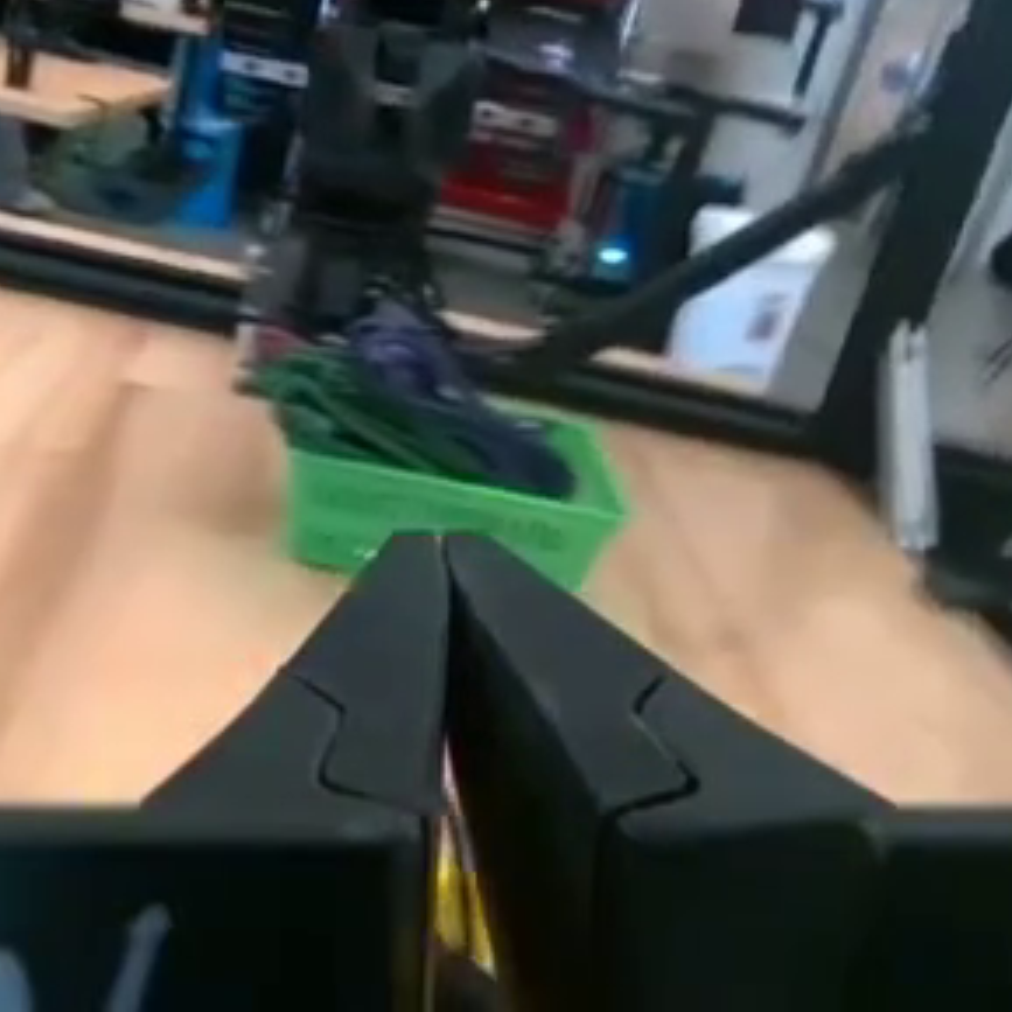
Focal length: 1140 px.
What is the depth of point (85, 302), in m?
0.683
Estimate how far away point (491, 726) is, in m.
0.081
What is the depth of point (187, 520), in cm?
46.8
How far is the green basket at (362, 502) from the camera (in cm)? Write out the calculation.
Real span ≈ 14.4 cm
Edge pixels: (293, 482), (625, 507)
Apparent span = √((625 - 293)² + (507 - 482)²) = 333 px
Depth = focal length × real span / apparent span = 1140 × 14.4 / 333 = 49.3 cm
